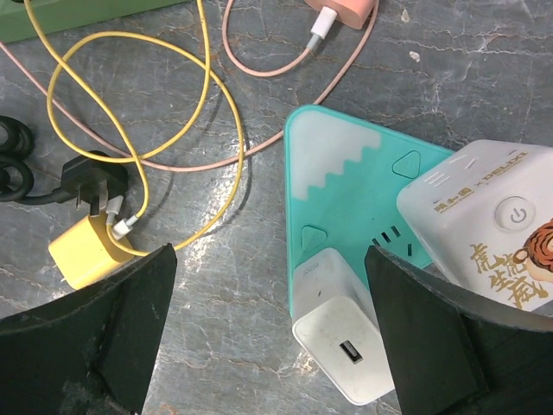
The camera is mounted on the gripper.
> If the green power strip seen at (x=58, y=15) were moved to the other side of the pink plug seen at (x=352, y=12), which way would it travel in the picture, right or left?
right
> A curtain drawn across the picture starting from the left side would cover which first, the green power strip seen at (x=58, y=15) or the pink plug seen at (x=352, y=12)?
the green power strip
